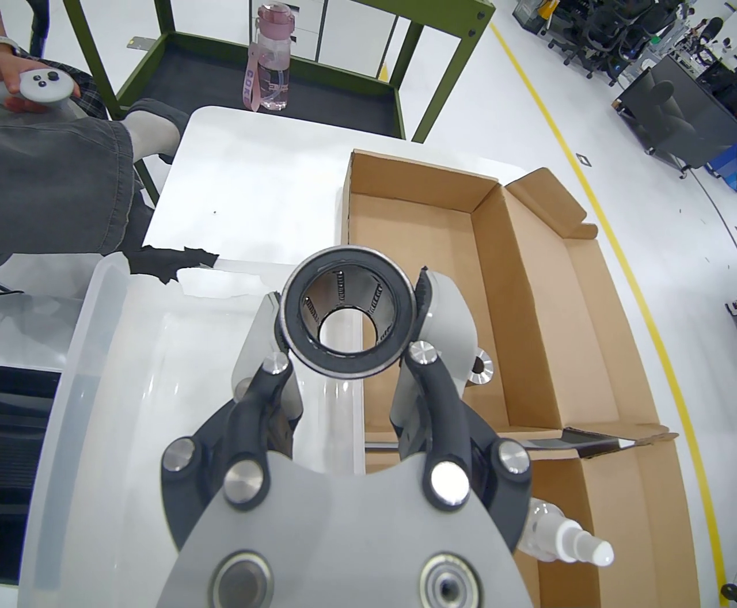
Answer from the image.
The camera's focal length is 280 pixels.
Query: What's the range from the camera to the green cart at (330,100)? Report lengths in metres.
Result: The green cart at (330,100) sits about 0.771 metres away.
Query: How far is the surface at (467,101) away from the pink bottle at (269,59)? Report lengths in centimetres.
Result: 168.6 centimetres
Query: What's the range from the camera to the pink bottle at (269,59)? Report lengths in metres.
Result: That's 0.609 metres.
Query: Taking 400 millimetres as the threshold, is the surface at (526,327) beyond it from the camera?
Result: no
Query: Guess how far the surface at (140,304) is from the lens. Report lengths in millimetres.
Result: Looks like 272 millimetres.
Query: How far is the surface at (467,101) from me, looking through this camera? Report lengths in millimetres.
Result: Its depth is about 1789 millimetres.
